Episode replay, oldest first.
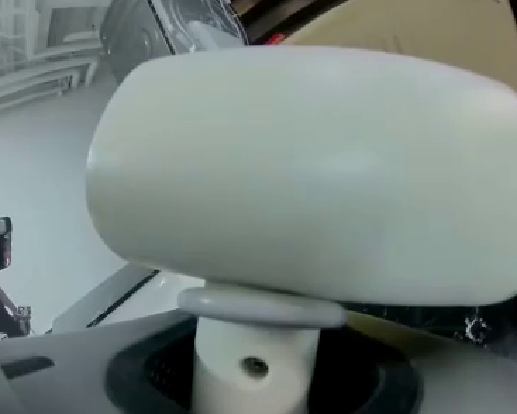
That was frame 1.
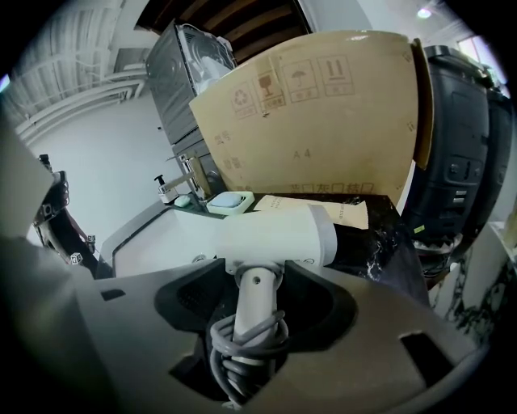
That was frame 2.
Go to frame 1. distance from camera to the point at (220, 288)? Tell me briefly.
Depth: 6.6 cm.
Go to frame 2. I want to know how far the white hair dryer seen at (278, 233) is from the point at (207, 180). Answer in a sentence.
That's roughly 37.4 cm.
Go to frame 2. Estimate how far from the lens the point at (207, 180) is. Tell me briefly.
About 40.0 cm.
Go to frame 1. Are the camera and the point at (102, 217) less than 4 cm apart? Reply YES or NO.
NO
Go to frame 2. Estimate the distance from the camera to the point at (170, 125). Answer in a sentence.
I'd estimate 69.8 cm.
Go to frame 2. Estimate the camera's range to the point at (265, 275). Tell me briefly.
8.5 cm or so.
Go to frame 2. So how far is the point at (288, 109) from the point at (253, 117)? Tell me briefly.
Approximately 7.7 cm.
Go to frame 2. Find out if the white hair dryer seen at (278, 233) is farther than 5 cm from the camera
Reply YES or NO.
YES
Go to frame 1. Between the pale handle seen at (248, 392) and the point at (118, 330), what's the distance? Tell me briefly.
roughly 5.4 cm
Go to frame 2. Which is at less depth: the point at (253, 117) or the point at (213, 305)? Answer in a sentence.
The point at (213, 305) is nearer.
